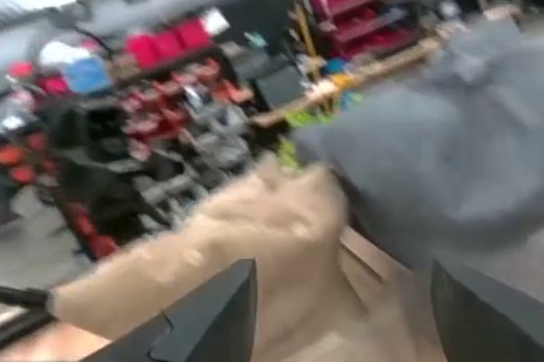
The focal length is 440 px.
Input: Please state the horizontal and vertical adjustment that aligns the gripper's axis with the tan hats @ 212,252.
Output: It's 5.9 cm to the left and 6.0 cm down in the gripper's frame.
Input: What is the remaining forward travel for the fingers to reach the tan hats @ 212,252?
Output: That'd be 12.6 cm.
